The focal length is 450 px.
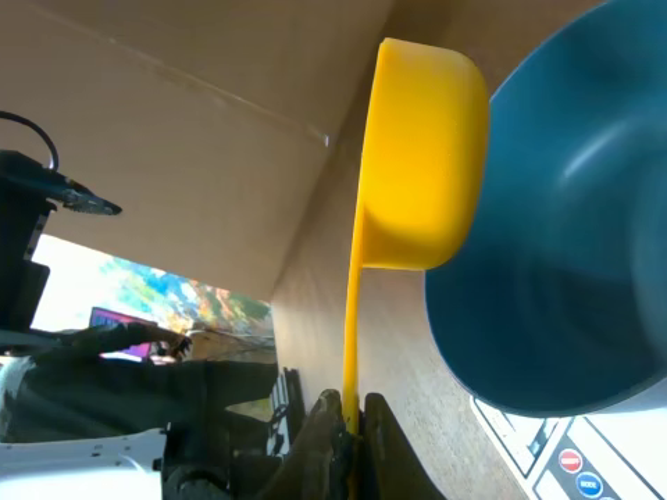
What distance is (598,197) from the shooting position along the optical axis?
228mm

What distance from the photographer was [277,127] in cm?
93.8

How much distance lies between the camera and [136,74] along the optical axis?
0.863 meters

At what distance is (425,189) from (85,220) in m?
0.999

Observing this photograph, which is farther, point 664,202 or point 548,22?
point 548,22

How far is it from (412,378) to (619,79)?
29.6cm

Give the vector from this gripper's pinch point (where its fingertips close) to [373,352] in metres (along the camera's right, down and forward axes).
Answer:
(0.040, 0.079, 0.406)

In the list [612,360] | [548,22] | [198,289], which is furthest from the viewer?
[198,289]

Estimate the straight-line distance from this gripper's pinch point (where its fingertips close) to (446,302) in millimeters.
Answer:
152

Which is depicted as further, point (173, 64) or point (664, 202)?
point (173, 64)

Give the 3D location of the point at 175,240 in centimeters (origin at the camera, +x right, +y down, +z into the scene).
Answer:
(-34.1, -2.0, 100.1)

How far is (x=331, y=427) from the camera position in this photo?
2.97 inches

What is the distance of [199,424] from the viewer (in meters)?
0.542

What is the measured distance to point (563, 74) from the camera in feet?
0.692

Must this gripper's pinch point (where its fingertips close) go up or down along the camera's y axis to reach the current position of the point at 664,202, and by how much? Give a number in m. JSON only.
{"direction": "up", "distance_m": 0.056}

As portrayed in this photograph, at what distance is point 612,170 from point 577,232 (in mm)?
36

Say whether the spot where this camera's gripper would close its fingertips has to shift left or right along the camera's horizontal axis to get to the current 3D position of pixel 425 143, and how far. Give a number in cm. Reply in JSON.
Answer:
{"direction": "right", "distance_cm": 1.8}

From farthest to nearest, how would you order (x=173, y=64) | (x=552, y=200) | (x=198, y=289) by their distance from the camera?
(x=198, y=289)
(x=173, y=64)
(x=552, y=200)

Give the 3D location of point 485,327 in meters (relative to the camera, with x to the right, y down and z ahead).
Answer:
(0.079, 0.040, 0.230)

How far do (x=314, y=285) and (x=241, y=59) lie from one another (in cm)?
46.2

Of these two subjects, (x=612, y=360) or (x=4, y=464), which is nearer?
(x=612, y=360)

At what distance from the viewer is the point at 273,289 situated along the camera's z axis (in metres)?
1.078

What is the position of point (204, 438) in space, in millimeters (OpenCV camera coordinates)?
(-145, 214, 521)

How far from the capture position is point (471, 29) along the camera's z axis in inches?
20.39

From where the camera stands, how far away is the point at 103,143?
904mm

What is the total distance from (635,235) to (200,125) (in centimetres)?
85.4

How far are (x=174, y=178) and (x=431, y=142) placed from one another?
3.001ft
